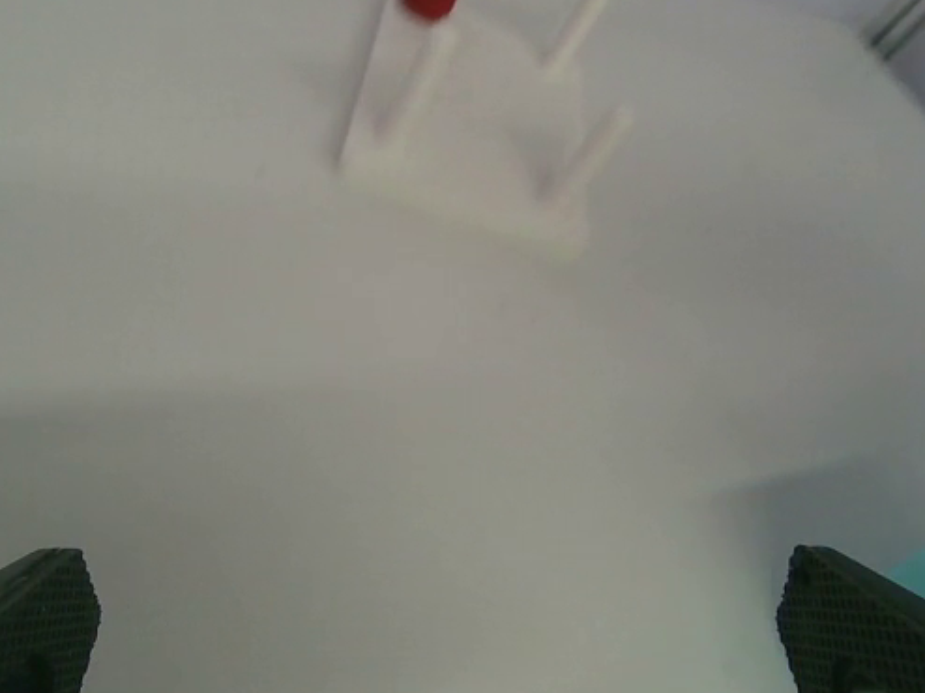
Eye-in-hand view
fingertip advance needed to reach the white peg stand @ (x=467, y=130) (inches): 11.2
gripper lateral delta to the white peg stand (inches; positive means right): 0.8
